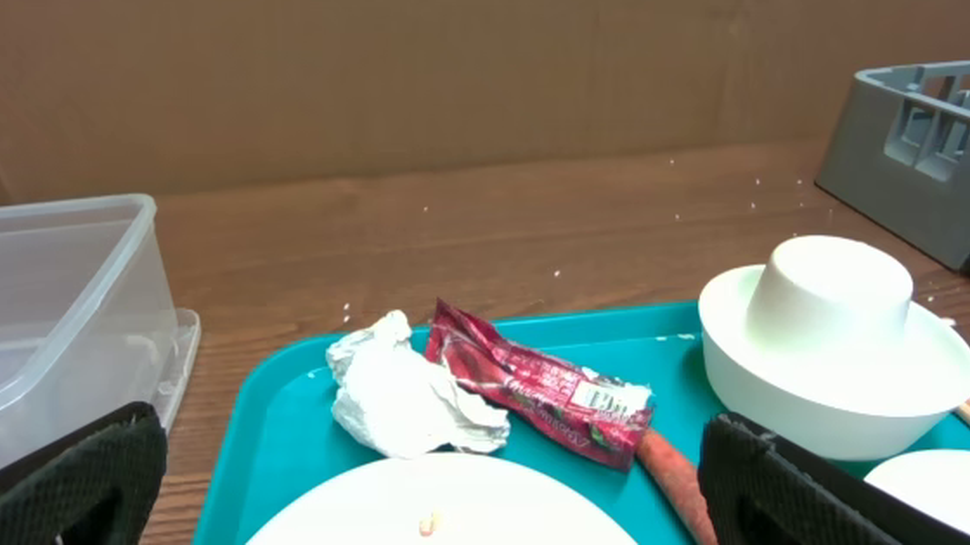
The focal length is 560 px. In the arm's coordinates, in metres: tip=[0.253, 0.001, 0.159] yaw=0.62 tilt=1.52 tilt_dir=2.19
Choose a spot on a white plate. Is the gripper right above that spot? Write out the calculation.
White plate: pixel (499, 502)
Going straight down, the gripper lands: below the image
Gap right in the image ≈ 0.021 m
Gap up in the image ≈ 0.092 m
Image right, in the arm's axes = (cos(yaw), sin(yaw)) = (cos(0.62), sin(0.62)) = (0.814, 0.581)
Image up, in the arm's axes = (-sin(yaw), cos(yaw)) = (-0.581, 0.814)
Move = gap right · image right + gap up · image up = 0.021 · (0.814, 0.581) + 0.092 · (-0.581, 0.814) = (-0.036, 0.087) m
Target = tip + move = (0.253, 0.001) + (-0.036, 0.087) = (0.217, 0.088) m
Distance to move = √((-0.036)² + 0.087²) = 0.094 m
Lined up (within 0.02 m)? 0.094 ≥ 0.02, so no
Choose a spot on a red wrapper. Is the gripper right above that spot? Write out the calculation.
Red wrapper: pixel (584, 407)
Going straight down, the gripper lands: below the image
Gap right in the image ≈ 0.071 m
Gap up in the image ≈ 0.148 m
Image right, in the arm's axes = (cos(yaw), sin(yaw)) = (cos(0.62), sin(0.62)) = (0.814, 0.581)
Image up, in the arm's axes = (-sin(yaw), cos(yaw)) = (-0.581, 0.814)
Move = gap right · image right + gap up · image up = 0.071 · (0.814, 0.581) + 0.148 · (-0.581, 0.814) = (-0.028, 0.162) m
Target = tip + move = (0.253, 0.001) + (-0.028, 0.162) = (0.225, 0.163) m
Distance to move = √((-0.028)² + 0.162²) = 0.164 m
Lined up (within 0.02 m)? 0.164 ≥ 0.02, so no
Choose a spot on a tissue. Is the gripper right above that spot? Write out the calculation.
Tissue: pixel (404, 409)
Going straight down, the gripper lands: below the image
Gap right in the image ≈ -0.022 m
Gap up in the image ≈ 0.135 m
Image right, in the arm's axes = (cos(yaw), sin(yaw)) = (cos(0.62), sin(0.62)) = (0.814, 0.581)
Image up, in the arm's axes = (-sin(yaw), cos(yaw)) = (-0.581, 0.814)
Move = gap right · image right + gap up · image up = -0.022 · (0.814, 0.581) + 0.135 · (-0.581, 0.814) = (-0.096, 0.097) m
Target = tip + move = (0.253, 0.001) + (-0.096, 0.097) = (0.157, 0.098) m
Distance to move = √((-0.096)² + 0.097²) = 0.136 m
Lined up (within 0.02 m)? 0.136 ≥ 0.02, so no
